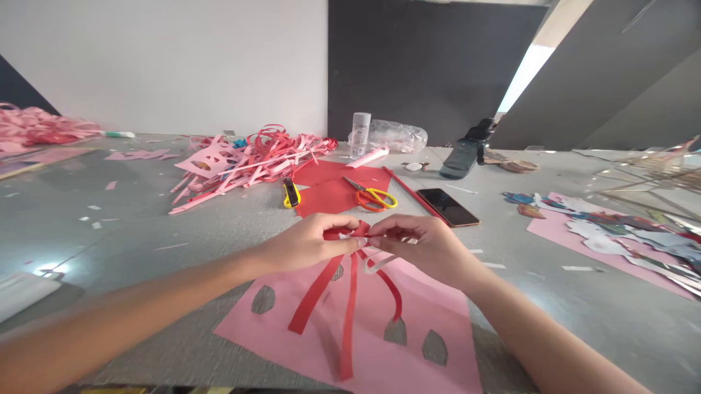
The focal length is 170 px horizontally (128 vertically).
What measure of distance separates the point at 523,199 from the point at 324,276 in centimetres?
62.2

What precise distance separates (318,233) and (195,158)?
22.34 inches

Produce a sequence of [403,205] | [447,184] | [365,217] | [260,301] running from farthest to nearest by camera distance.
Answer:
[447,184]
[403,205]
[365,217]
[260,301]

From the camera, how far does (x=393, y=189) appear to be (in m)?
0.501

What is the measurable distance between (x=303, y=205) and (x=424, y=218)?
291 millimetres

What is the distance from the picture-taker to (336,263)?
198 mm

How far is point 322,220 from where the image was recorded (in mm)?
217

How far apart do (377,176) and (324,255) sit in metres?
0.423

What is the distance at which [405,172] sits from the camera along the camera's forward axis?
1.974 feet

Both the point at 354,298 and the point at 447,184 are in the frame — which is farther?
the point at 447,184

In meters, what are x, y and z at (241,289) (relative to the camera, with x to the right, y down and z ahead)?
(-0.158, 0.179, 0.253)

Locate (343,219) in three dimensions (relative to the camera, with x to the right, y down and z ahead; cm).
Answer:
(-0.7, 3.9, 22.8)

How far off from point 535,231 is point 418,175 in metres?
0.341

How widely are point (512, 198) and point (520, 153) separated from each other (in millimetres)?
606

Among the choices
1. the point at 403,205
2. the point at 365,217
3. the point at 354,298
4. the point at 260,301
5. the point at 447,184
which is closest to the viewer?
the point at 354,298

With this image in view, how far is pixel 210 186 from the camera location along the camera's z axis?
467 mm

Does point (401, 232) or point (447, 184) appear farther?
point (447, 184)

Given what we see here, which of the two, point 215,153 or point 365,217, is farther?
point 215,153

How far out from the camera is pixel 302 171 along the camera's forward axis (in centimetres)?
55.4

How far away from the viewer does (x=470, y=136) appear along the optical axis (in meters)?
0.479

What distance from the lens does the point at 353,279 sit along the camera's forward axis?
0.208 meters

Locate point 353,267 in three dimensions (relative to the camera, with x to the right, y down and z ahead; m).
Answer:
(0.005, 0.114, 0.213)

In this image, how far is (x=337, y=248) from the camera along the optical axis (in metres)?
0.192
